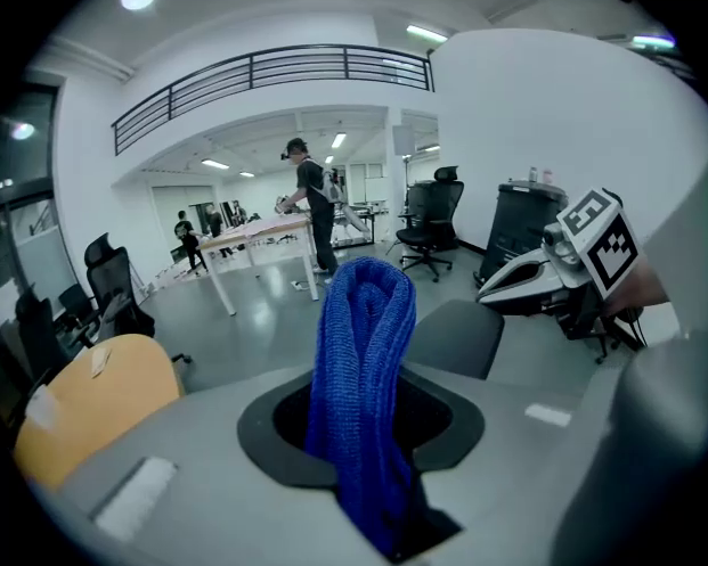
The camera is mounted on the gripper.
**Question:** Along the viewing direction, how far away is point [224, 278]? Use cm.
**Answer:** From where the picture was taken, point [224, 278] is about 246 centimetres away.

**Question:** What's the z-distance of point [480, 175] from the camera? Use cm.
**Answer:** Point [480, 175] is at a depth of 184 centimetres.

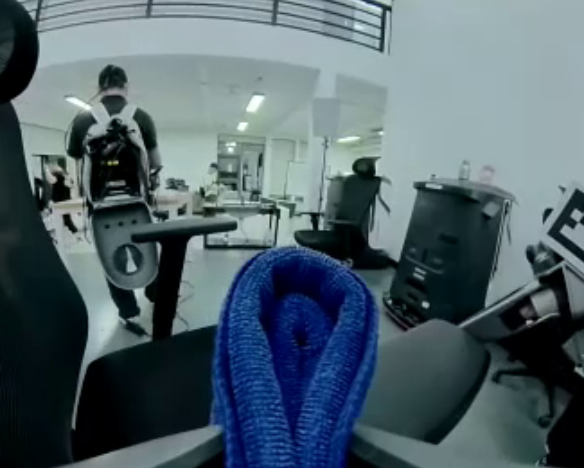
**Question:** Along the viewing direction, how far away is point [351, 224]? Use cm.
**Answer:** From where the picture was taken, point [351, 224] is about 213 centimetres away.

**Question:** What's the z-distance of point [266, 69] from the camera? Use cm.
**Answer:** Point [266, 69] is at a depth of 344 centimetres.

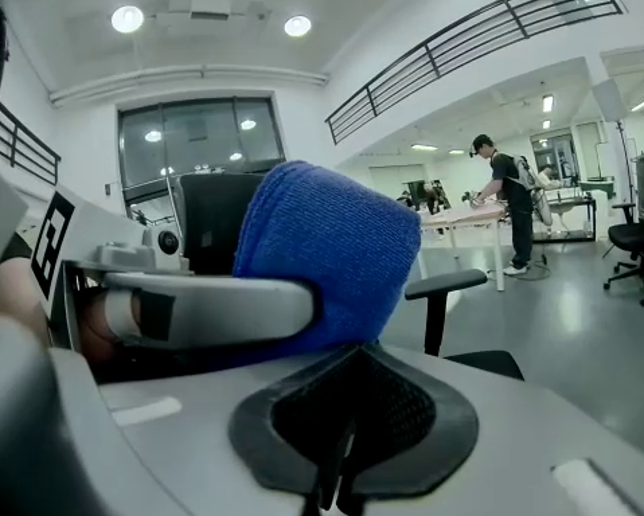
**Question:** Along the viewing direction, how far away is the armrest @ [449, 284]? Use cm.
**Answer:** From where the picture was taken, the armrest @ [449, 284] is about 50 centimetres away.

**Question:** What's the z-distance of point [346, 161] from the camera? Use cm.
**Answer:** Point [346, 161] is at a depth of 482 centimetres.

